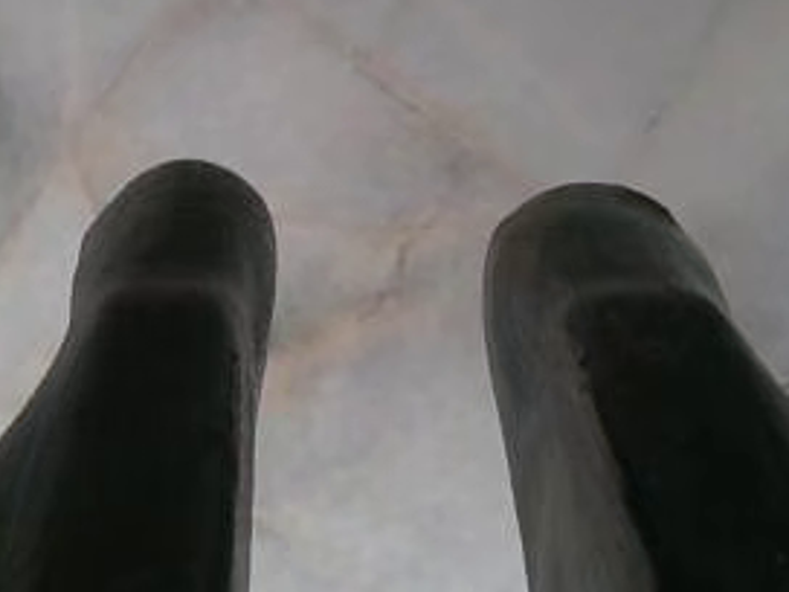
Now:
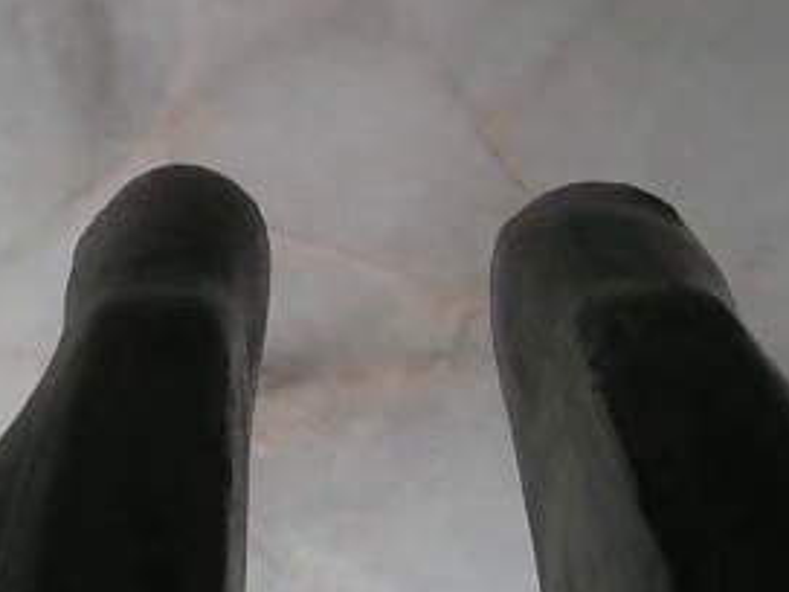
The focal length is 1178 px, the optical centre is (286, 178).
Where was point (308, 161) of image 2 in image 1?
[212, 143]
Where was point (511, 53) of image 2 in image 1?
out of view
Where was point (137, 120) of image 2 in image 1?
[42, 150]
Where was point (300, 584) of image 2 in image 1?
[312, 556]
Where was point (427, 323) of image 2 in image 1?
[365, 266]
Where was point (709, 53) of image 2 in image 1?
out of view
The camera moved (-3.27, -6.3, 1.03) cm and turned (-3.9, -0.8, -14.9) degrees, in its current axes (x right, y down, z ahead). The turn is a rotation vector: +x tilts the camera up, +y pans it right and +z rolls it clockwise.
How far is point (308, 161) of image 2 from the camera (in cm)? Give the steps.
In image 1: (212, 143)
Lens distortion: small
Corrected for the turn = (212, 143) rotated by (3.9, 0.8, 14.9) degrees = (250, 48)
Parallax in y = 48 - 161 = -113 px
Pixels from centre = 48 - 178 = -130 px
Depth = (focal length × move down - pixels from centre × move ahead) / parallax = (1178 × (-6.3) - (-130) × 1.03) / (-113) = (-7421.4 - (-133.9)) / (-113) = -7287.5 / (-113) = 64.5 cm
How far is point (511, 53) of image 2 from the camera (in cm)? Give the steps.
In image 1: out of view, so can't triangulate
Depth by eye ≈ 62.6 cm
